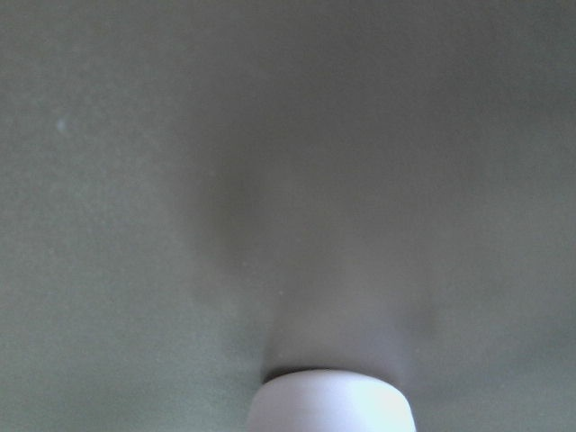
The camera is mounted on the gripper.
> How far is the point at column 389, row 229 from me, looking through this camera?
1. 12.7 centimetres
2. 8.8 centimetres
2.
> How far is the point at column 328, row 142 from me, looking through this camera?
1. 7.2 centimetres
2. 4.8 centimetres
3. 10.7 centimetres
1.
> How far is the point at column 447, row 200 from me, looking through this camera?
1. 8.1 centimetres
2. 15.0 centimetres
1.
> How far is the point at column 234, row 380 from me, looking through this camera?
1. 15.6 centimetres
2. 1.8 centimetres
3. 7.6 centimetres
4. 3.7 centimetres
1.
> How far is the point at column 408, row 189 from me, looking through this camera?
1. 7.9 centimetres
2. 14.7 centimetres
1.
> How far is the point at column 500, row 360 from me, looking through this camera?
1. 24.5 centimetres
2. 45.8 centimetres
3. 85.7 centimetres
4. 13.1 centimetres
4.
